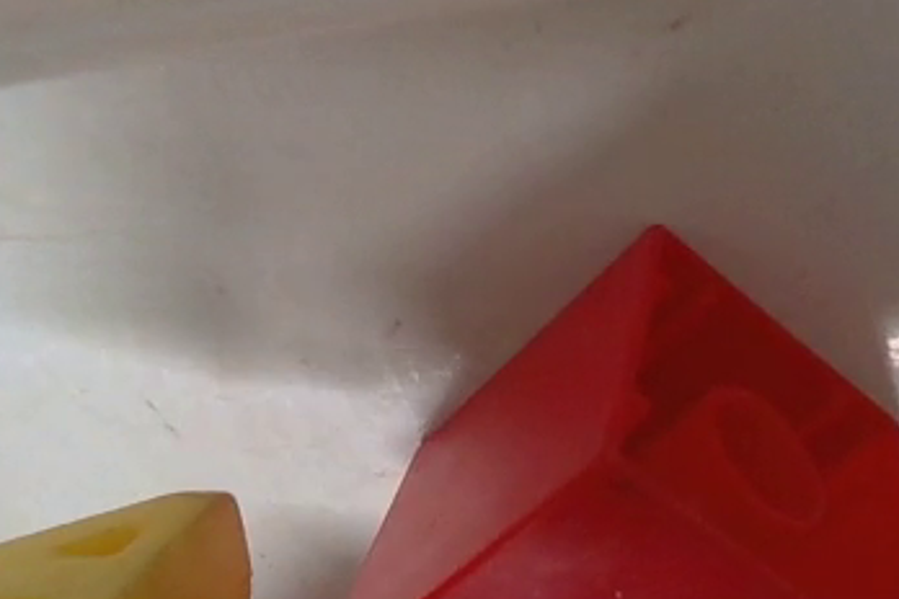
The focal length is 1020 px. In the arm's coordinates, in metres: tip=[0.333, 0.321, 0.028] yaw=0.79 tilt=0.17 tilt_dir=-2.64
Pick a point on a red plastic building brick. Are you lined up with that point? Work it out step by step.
Red plastic building brick: at (644, 582)
Where the gripper would land: (593, 546)
Offset right in the image ≈ 0.006 m
Offset up in the image ≈ 0.013 m (measured in the arm's xy plane; from this camera angle, the point appears below the landing spot)
Image right, in the arm's axes = (cos(yaw), sin(yaw)) = (cos(0.79), sin(0.79)) = (0.704, 0.710)
Image up, in the arm's axes = (-sin(yaw), cos(yaw)) = (-0.710, 0.704)
Move = offset right × image right + offset up × image up = 0.006 × (0.704, 0.710) + 0.013 × (-0.710, 0.704) = (-0.005, 0.013) m
New position = tip + move = (0.333, 0.321) + (-0.005, 0.013) = (0.328, 0.334) m
Distance to move = √((-0.005)² + 0.013²) = 0.014 m
Lined up (within 0.02 m)? 0.014 < 0.02, so yes
